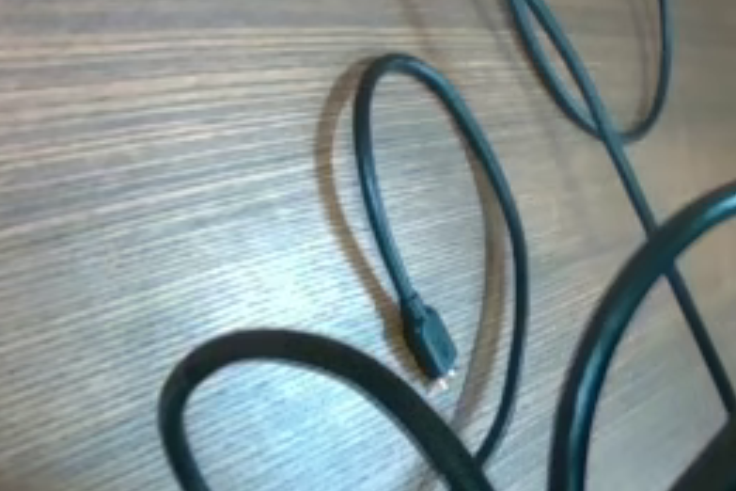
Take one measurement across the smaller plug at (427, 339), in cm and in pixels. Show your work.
Real size ≈ 2.9 cm
Edges: (405, 303), (450, 375)
Size in the image = √((450 − 405)² + (375 − 303)²) = 85 px
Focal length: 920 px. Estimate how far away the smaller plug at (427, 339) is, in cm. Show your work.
Depth = focal length × real size ÷ size in the image = 920 × 2.9 ÷ 85 = 31.4 cm
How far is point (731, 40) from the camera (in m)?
0.57
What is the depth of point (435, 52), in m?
0.34
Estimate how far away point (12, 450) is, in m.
0.20
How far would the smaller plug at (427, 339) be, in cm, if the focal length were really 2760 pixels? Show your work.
Depth = focal length × real size ÷ size in the image = 2760 × 2.9 ÷ 85 = 94.2 cm
